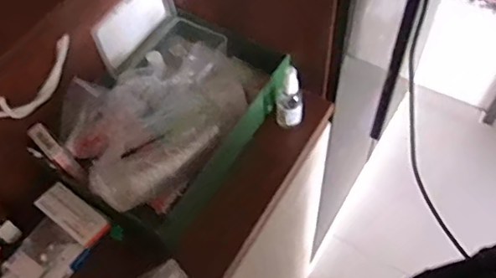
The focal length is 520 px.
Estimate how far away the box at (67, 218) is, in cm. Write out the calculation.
Edges: (45, 191), (100, 238)
True size: about 10.1 cm
Size in pixels = sqrt((100 - 45)^2 + (238 - 191)^2) = 72 px
Depth = focal length * true size / size in pixels = 520 * 10.1 / 72 = 72.9 cm
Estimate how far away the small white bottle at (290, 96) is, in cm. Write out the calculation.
Edges: (289, 65), (289, 127)
True size: about 9.4 cm
Size in pixels = 127 - 65 = 62 px
Depth = focal length * true size / size in pixels = 520 * 9.4 / 62 = 78.8 cm
